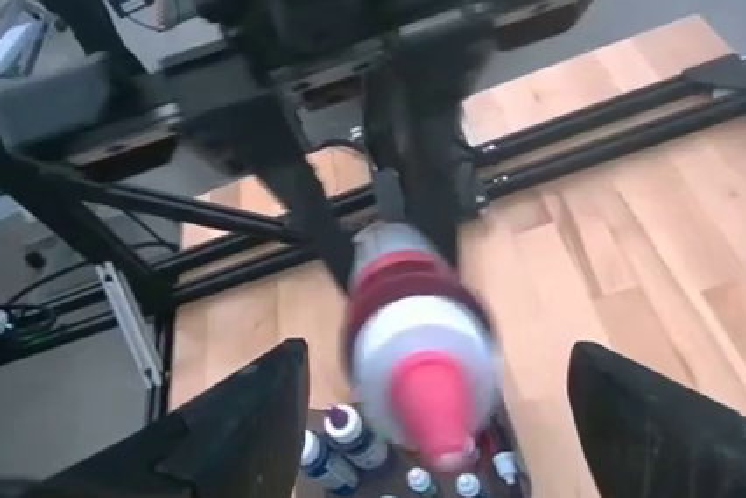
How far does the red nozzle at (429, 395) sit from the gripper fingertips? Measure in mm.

10 millimetres.

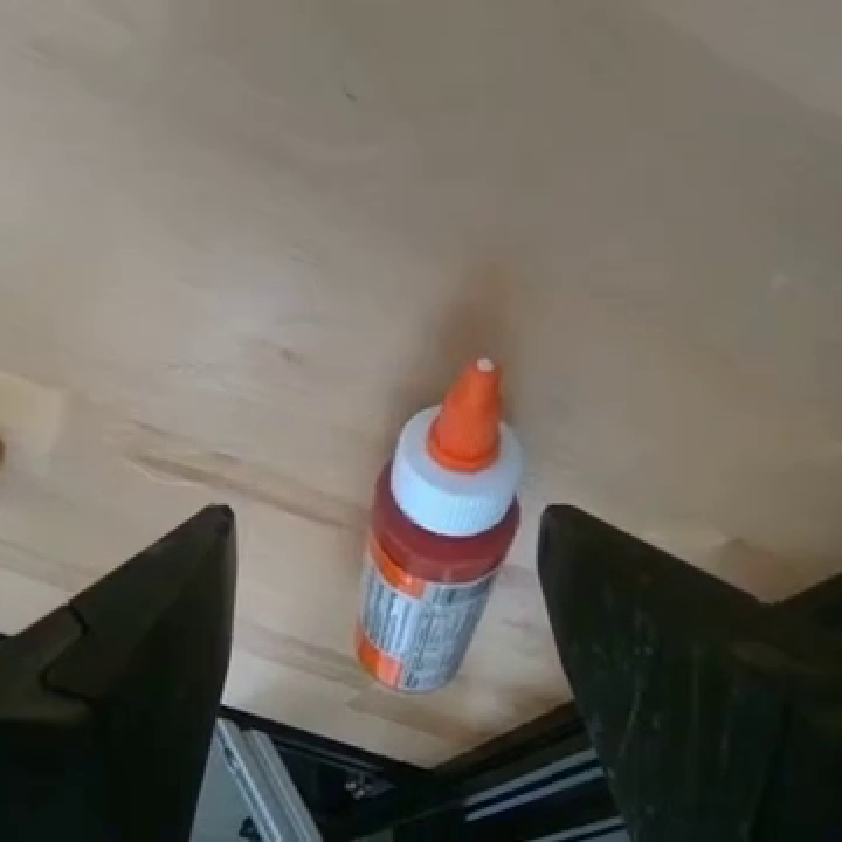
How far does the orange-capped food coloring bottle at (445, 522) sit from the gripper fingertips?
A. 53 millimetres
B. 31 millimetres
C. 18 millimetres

A

